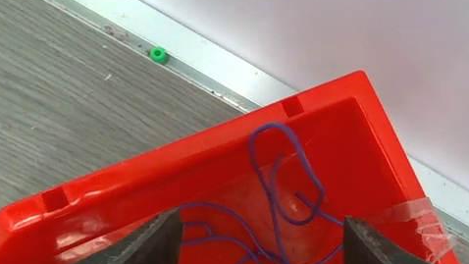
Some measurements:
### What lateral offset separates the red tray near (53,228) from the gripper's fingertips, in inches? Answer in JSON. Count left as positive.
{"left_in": 2.9}

